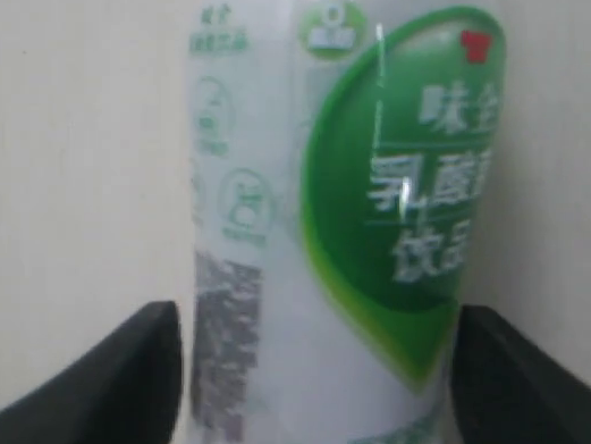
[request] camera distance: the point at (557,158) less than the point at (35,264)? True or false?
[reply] True
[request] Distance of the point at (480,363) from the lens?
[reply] The point at (480,363) sits 4.0 in from the camera.
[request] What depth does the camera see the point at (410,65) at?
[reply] The camera's distance to the point at (410,65) comes out to 3.4 in.
